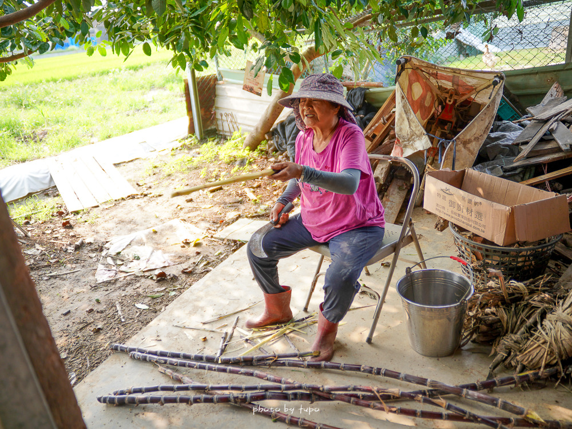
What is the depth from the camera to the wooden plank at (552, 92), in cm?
472.7
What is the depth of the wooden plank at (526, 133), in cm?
421.1
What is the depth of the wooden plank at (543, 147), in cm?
393.4
